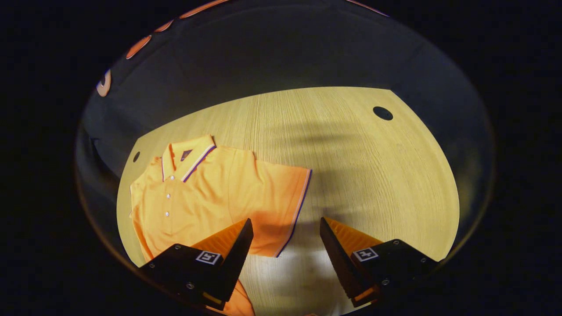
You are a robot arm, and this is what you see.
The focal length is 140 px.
Q1. The sleeve near (281, 197) vs point (221, 139), which is nearer the lens?
A1. The sleeve near (281, 197).

Q2. Point (174, 183) vs point (221, 102), which is nearer the lens?
A2. Point (174, 183).

Q3. Point (250, 74) vs point (264, 225), which is nearer the lens?
A3. Point (264, 225).

Q4. Point (236, 198) vs point (229, 144), which is nearer the lens?
A4. Point (236, 198).

